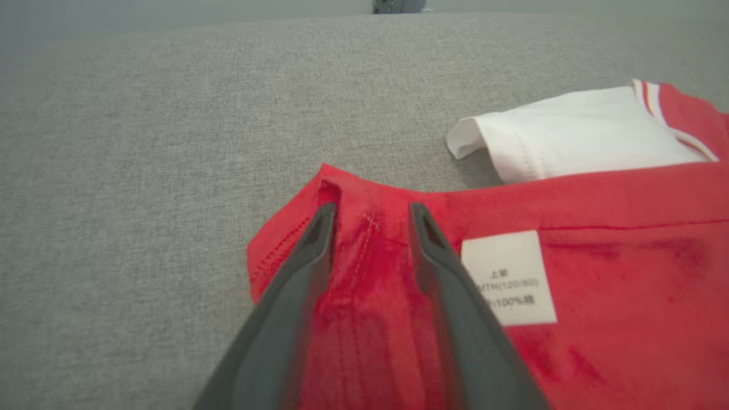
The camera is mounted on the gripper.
In camera coordinates, the point at (313, 85) has a depth of 15 centimetres.
The segment joining the point at (118, 387) and the point at (500, 127) has a length of 18 centimetres.
With the point at (118, 387) set to zero depth, the point at (286, 130) sits at 5 centimetres.
The z-distance from the camera to the point at (500, 127) is 13 centimetres.
Of the point at (429, 175) and the point at (219, 42), nearest the camera position is the point at (429, 175).
In this image, the depth of the point at (62, 236) is roughly 11 centimetres.
Measured point to point, the point at (62, 236) and the point at (219, 42) are 13 centimetres apart.
